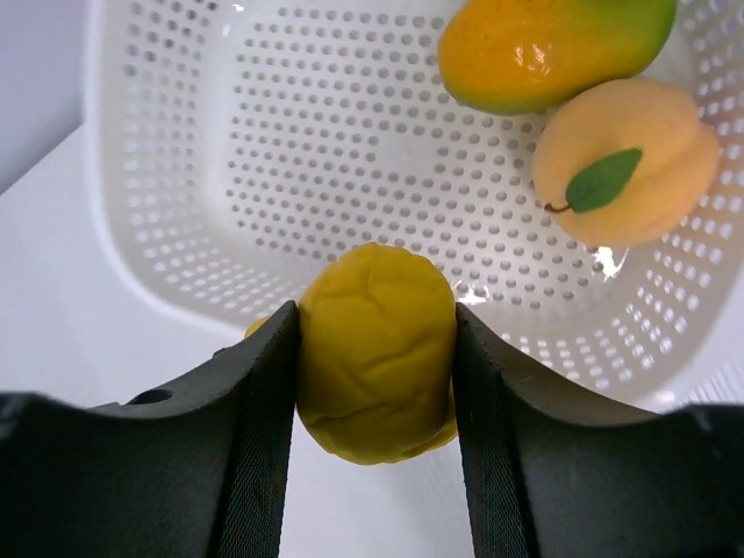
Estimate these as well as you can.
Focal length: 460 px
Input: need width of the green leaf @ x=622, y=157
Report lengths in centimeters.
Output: Around 1.7 centimeters across.
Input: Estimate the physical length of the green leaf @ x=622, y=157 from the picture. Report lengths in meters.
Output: Around 0.035 meters long.
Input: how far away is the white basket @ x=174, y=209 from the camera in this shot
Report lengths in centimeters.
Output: It's 32.2 centimeters away.
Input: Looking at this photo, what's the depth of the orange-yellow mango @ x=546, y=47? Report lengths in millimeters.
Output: The depth is 207 millimeters.
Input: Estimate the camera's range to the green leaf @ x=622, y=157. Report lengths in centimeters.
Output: About 17.9 centimeters from the camera.
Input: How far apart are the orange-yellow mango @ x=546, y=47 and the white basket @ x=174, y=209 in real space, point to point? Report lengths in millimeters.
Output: roughly 257 millimeters
